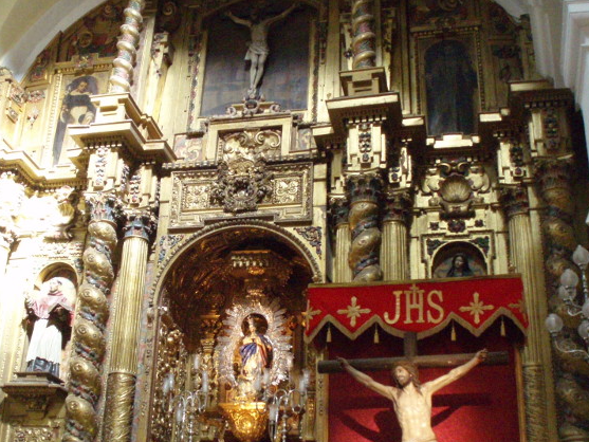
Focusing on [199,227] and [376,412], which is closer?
[376,412]

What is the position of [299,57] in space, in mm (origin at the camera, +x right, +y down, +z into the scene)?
(78, -2537, 13692)

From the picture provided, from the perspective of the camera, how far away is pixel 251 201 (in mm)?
12061

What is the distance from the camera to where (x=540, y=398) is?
10.1 m

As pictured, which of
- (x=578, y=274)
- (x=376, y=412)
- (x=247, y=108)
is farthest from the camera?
(x=247, y=108)

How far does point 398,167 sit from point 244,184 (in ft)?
7.04

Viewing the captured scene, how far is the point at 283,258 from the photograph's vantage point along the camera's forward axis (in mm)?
12374

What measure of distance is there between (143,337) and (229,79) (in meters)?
4.44

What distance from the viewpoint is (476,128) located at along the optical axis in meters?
12.3

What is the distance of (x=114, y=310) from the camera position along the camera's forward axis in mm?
11562

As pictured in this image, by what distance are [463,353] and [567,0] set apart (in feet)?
11.6

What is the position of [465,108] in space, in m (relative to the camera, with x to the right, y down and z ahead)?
(2.41, -1.58, 12.52)

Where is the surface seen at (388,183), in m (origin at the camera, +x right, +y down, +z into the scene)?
(1.23, -0.49, 11.53)

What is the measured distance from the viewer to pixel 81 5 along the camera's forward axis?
14.8 m

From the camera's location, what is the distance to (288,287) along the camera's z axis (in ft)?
41.4

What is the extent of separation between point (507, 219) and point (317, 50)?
4.06 metres

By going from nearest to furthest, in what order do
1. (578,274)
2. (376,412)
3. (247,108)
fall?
(376,412) < (578,274) < (247,108)

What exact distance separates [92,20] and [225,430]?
7.35 metres

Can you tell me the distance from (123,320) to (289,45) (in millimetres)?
5250

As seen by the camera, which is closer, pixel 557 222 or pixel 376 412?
pixel 376 412

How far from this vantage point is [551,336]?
33.6 feet

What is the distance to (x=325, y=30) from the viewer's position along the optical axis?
13513 mm

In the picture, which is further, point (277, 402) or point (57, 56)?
point (57, 56)
